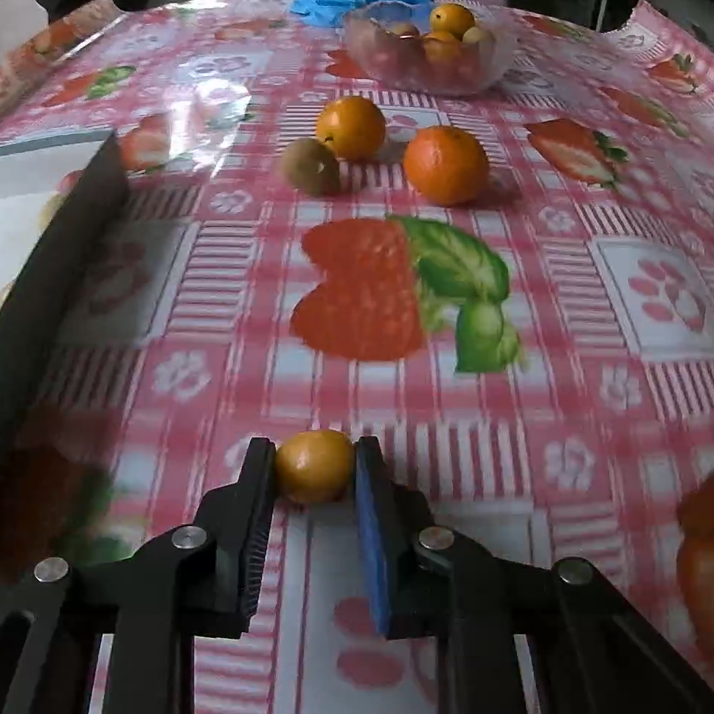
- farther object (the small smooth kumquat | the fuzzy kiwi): The fuzzy kiwi
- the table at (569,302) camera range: 163 millimeters
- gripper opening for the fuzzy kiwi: 27 millimeters
